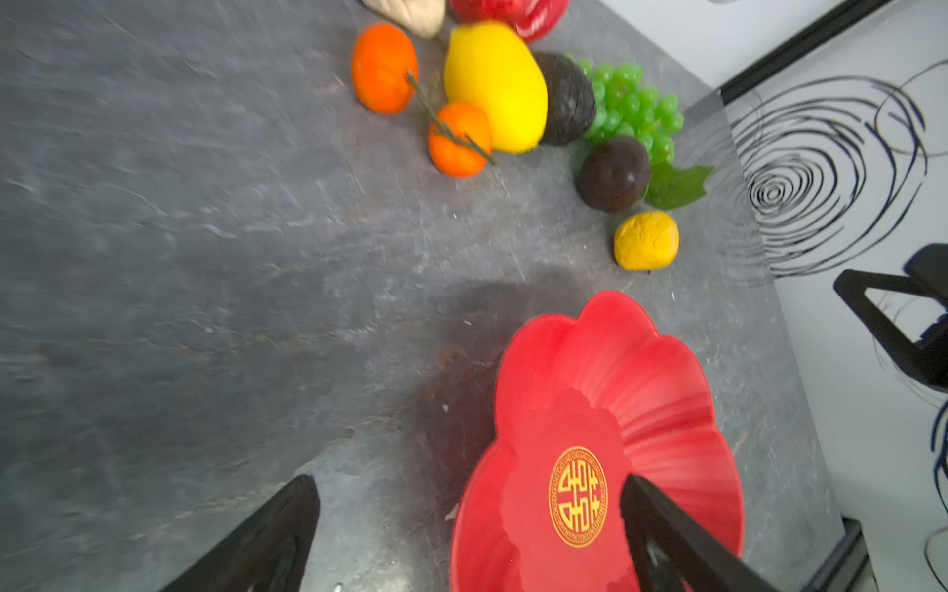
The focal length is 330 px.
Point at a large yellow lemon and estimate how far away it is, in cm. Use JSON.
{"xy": [492, 70], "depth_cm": 21.4}
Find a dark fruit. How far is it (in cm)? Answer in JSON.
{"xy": [613, 175], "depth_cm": 28.5}
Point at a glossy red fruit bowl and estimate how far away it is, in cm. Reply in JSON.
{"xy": [604, 408], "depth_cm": 26.9}
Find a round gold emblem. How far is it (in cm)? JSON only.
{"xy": [577, 479], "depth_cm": 23.9}
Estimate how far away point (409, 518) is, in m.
0.176
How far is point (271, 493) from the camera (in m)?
0.148
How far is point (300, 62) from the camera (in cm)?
20.0
